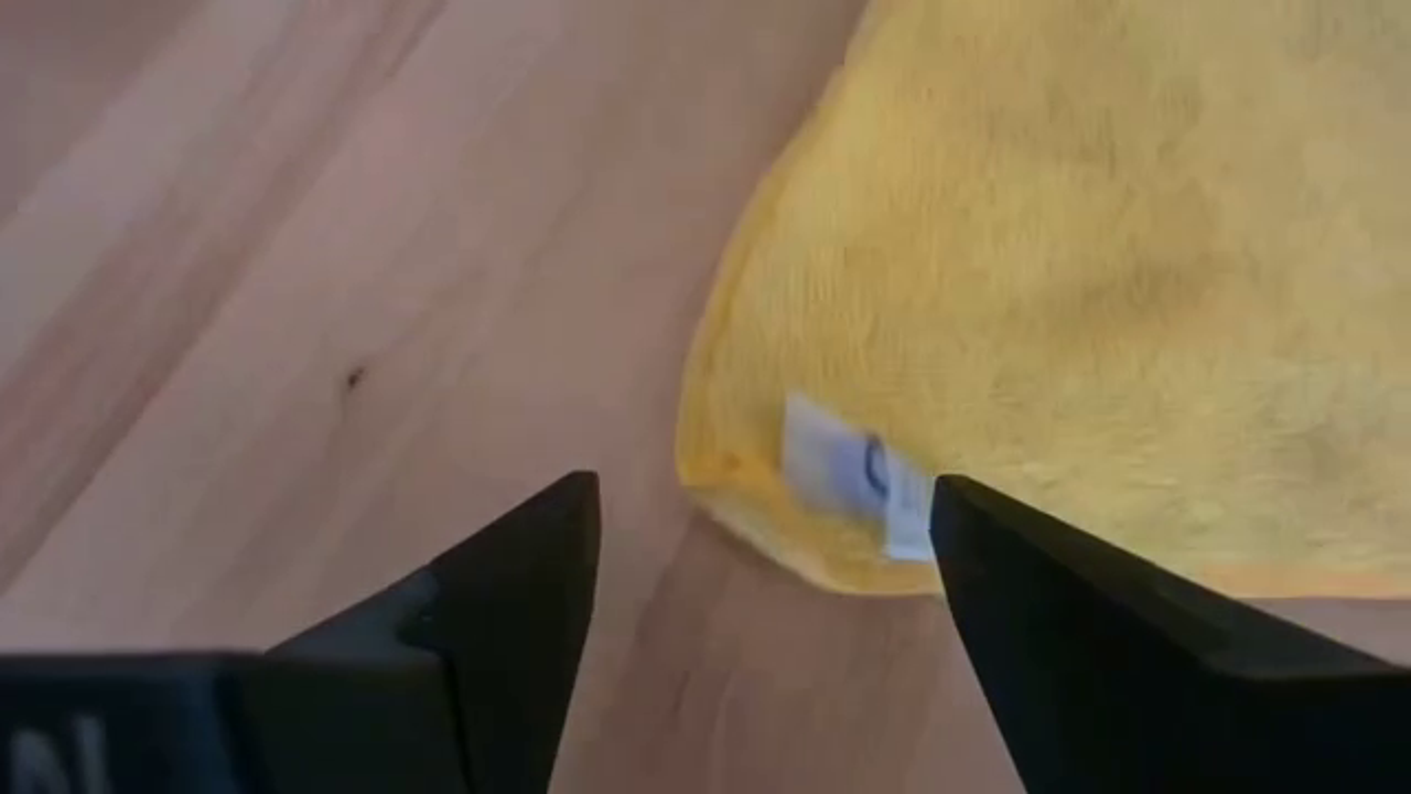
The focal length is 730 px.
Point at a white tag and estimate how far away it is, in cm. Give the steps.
Position in the image: (849, 477)
Edges: (839, 511), (885, 443)
Size in pixels = √((885 − 839)² + (511 − 443)²) = 82 px
Actual size ≈ 1.4 cm
Depth = focal length × actual size / size in pixels = 730 × 1.4 / 82 = 12.5 cm
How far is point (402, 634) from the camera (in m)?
0.06
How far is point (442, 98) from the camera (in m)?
0.14
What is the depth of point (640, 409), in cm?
12.6
